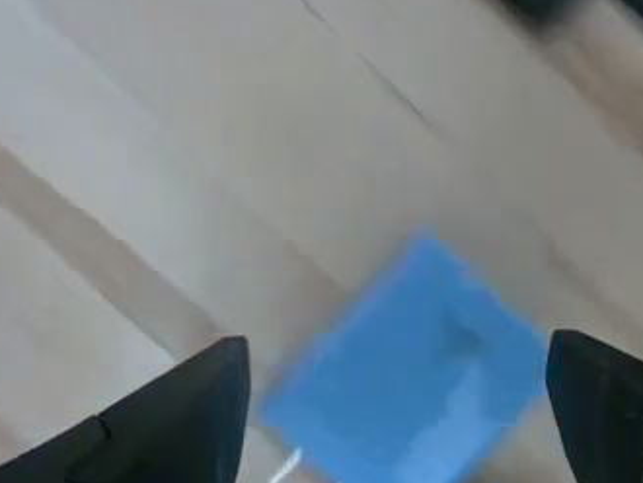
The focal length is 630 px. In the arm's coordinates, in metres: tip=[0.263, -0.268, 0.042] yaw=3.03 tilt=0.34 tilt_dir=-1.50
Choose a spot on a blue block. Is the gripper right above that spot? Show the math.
Blue block: at (398, 400)
Going straight down, the gripper lands at: (404, 337)
Error right in the image ≈ -0.001 m
Error up in the image ≈ -0.014 m
Image right, in the arm's axes = (cos(yaw), sin(yaw)) = (cos(3.03), sin(3.03)) = (-0.994, 0.111)
Image up, in the arm's axes = (-sin(yaw), cos(yaw)) = (-0.111, -0.994)
Move = error right · image right + error up · image up = -0.001 · (-0.994, 0.111) + (-0.014) · (-0.111, -0.994) = (0.003, 0.014) m
Target = tip + move = (0.263, -0.268) + (0.003, 0.014) = (0.266, -0.254) m
Distance to move = √(0.003² + 0.014²) = 0.014 m
Lined up (within 0.02 m)? 0.014 < 0.02, so yes
